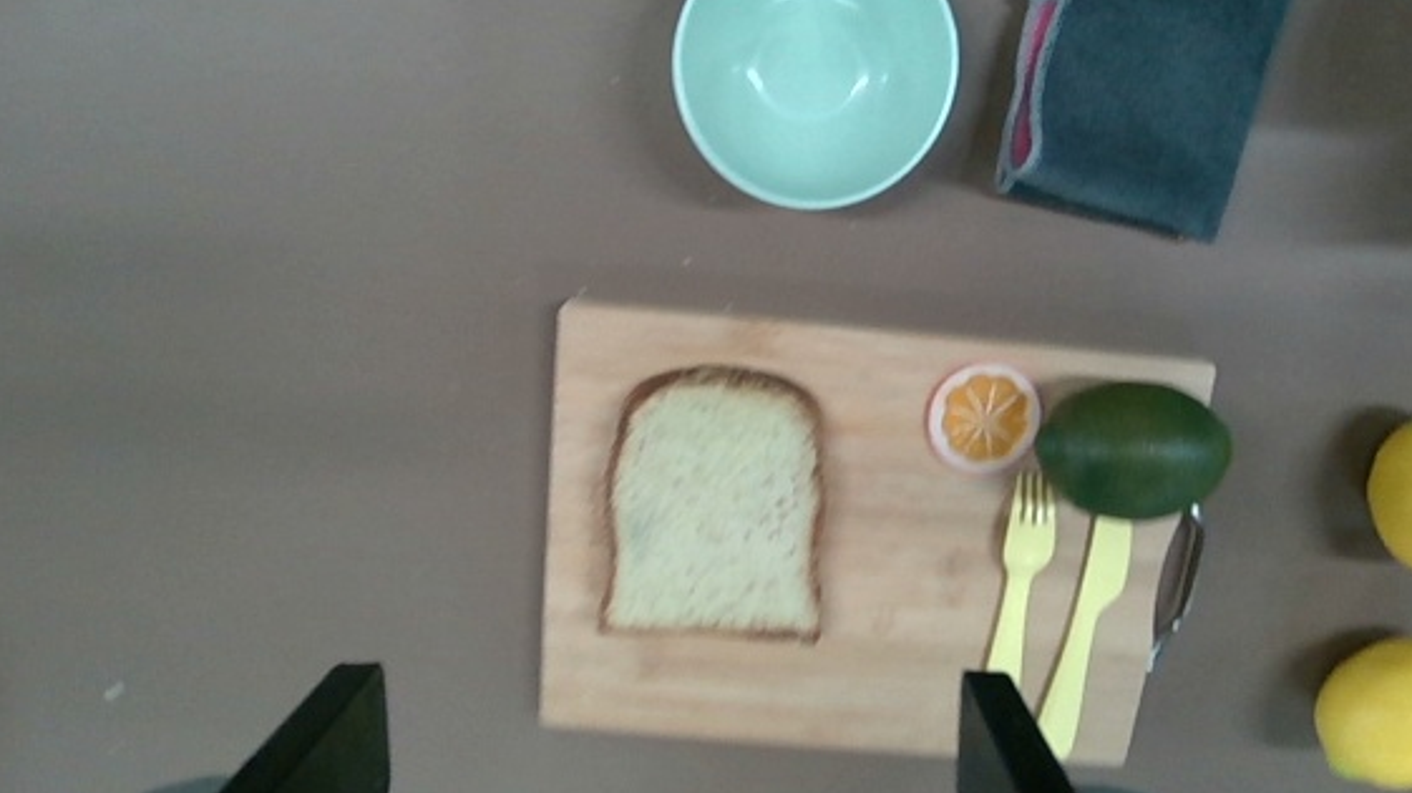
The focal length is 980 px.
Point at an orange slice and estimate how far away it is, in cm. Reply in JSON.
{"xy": [982, 416], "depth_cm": 49.0}
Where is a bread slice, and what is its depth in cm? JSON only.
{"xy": [716, 479], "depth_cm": 50.0}
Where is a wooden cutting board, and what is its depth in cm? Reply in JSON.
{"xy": [909, 562], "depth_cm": 51.6}
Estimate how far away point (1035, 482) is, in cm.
50.0
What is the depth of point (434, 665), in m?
0.540
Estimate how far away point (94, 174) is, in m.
0.473
